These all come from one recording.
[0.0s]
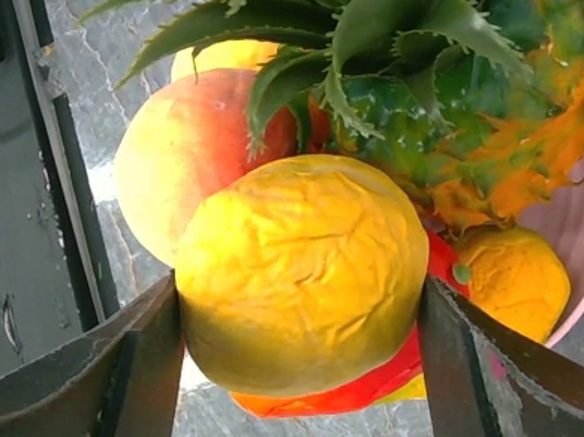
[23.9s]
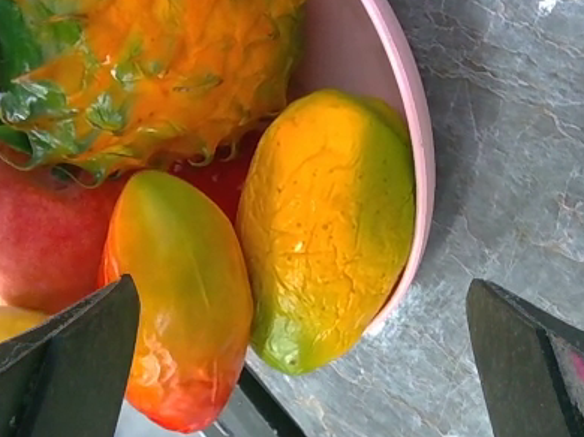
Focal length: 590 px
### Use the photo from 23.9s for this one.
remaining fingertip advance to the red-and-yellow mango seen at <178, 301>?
1.2 cm.

